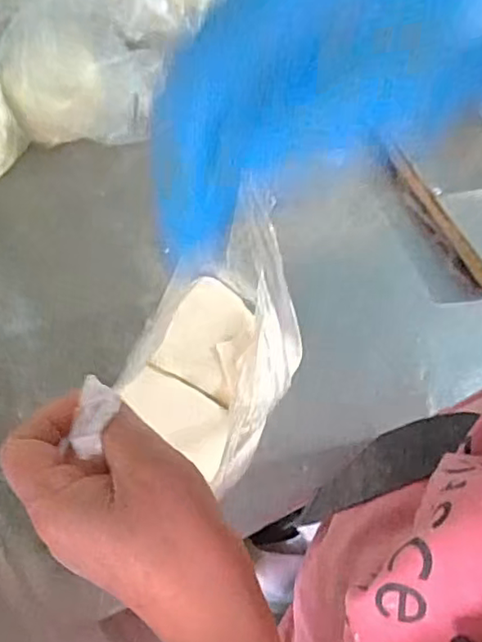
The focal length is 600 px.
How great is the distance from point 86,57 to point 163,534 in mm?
518

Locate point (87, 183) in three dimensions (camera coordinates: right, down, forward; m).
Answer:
(-0.152, -0.123, 0.599)

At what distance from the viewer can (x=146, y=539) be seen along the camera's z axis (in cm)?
20.1

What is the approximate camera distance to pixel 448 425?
0.303 meters

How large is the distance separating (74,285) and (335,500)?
318mm

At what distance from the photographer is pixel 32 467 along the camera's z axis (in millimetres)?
225

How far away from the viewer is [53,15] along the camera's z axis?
599 mm

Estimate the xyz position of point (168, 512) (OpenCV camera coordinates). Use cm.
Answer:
(-2.7, 7.1, 20.8)

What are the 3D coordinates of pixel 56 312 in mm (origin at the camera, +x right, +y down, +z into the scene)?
(-171, -4, 544)

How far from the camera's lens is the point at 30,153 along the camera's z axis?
611 millimetres

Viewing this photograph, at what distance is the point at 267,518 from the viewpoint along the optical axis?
481 millimetres

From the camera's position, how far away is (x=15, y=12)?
624mm

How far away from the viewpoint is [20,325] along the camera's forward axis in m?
0.537

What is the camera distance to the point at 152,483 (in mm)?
210
